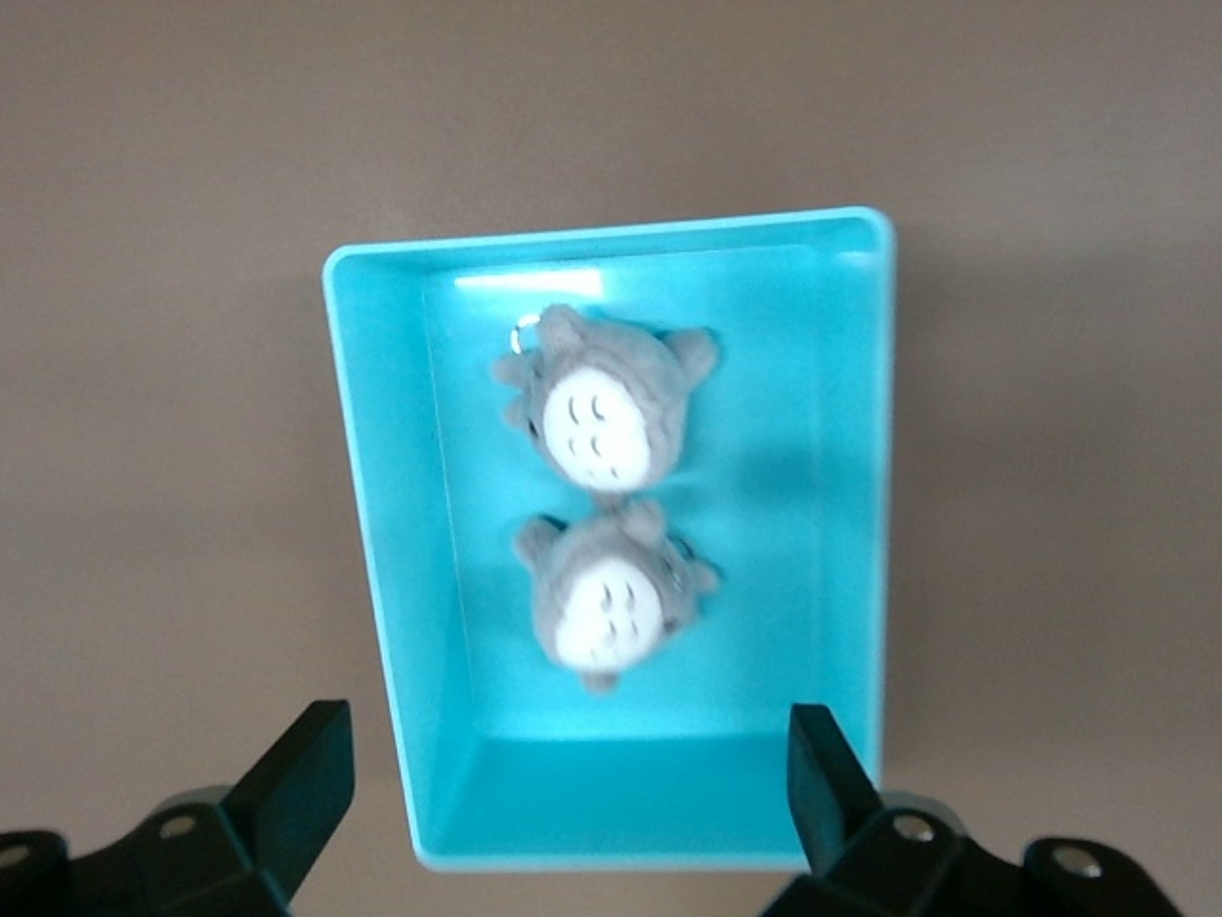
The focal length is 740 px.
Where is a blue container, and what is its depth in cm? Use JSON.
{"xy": [531, 772], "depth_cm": 45.7}
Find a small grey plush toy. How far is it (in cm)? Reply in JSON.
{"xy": [617, 591], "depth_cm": 38.0}
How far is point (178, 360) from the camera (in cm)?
43.7
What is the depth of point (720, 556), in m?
0.448
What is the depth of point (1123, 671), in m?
0.447
